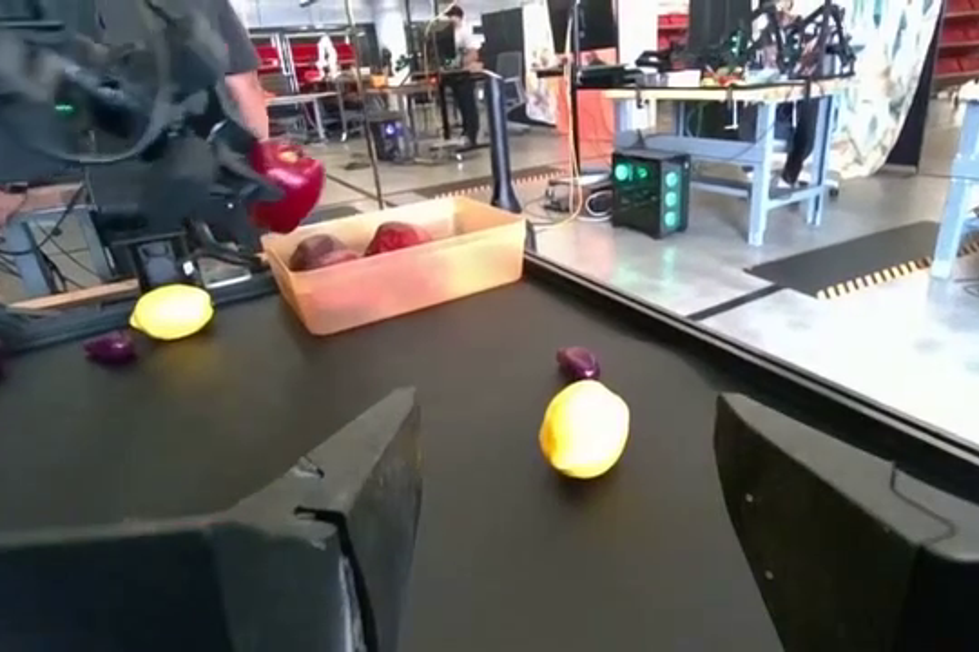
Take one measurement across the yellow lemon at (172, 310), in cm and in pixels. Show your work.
Real span: about 5.5 cm
Edge pixels: (172, 285), (172, 339)
Span in pixels = 339 - 285 = 54 px
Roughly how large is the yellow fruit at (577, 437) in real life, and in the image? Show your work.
Real span: about 5.7 cm
Edge pixels: (551, 464), (618, 397)
Span in pixels = sqrt((618 - 551)^2 + (464 - 397)^2) = 95 px
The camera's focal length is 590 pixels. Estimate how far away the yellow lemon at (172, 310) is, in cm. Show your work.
Depth = focal length * real span / span in pixels = 590 * 5.5 / 54 = 60.1 cm
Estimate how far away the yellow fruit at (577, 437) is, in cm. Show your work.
Depth = focal length * real span / span in pixels = 590 * 5.7 / 95 = 35.4 cm
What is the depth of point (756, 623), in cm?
25.1
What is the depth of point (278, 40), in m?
4.646
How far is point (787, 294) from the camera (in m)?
2.770
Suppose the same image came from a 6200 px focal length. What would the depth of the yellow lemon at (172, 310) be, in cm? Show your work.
Depth = focal length * real span / span in pixels = 6200 * 5.5 / 54 = 631.5 cm
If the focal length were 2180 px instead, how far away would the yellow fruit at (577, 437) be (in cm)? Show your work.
Depth = focal length * real span / span in pixels = 2180 * 5.7 / 95 = 130.8 cm
